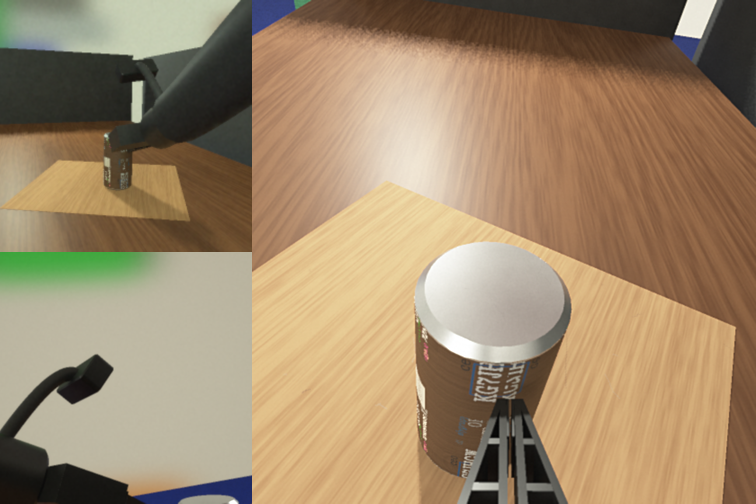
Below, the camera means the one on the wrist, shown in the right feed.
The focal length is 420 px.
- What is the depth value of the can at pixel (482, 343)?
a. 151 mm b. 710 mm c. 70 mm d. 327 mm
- a. 151 mm
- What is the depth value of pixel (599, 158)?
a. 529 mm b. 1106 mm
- a. 529 mm
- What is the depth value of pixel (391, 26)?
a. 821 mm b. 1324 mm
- a. 821 mm
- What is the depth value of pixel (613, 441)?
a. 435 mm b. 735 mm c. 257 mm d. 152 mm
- c. 257 mm
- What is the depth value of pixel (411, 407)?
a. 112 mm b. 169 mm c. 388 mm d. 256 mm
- d. 256 mm
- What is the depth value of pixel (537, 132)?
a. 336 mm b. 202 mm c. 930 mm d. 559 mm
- d. 559 mm
